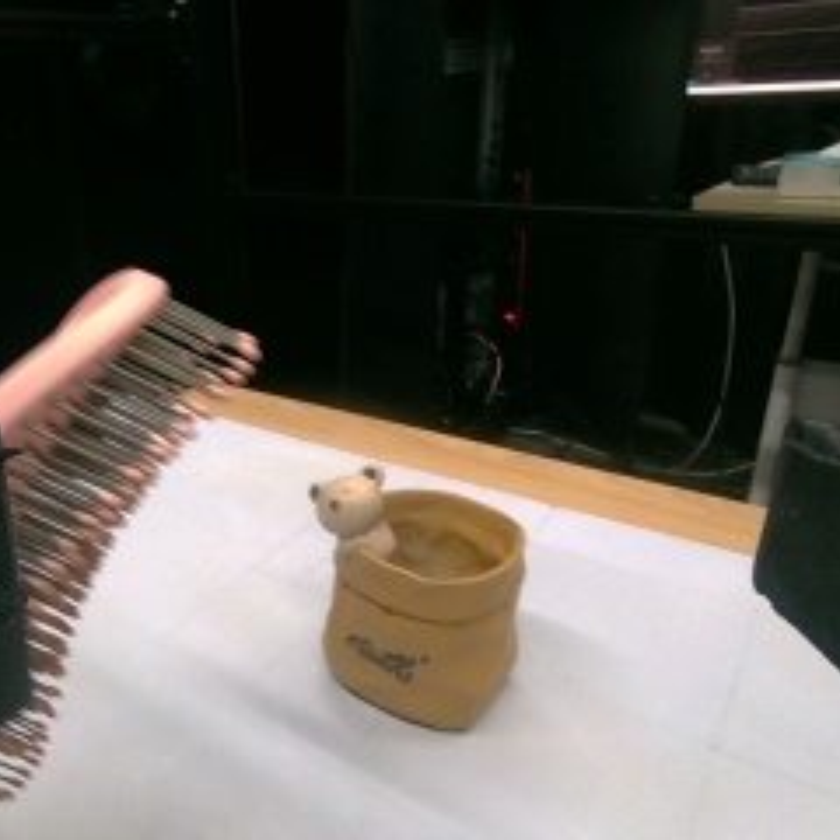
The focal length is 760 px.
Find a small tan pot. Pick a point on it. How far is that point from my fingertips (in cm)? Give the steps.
Where the fingertips would meet: pixel (380, 477), depth ≈ 11.2 cm
Small tan pot: pixel (421, 617), depth ≈ 29.4 cm
Ahead = object depth - fingertip depth = 29.4 - 11.2 = 18.2 cm
Right of the fingertips ≈ 3.1 cm
Down from the fingertips ≈ 6.8 cm
Straight-line distance = √(ahead² + right² + down²) = √(18.2² + 3.1² + 6.8²) = 19.7 cm
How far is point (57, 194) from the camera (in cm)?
134.2
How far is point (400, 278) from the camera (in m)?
1.616
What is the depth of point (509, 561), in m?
0.293
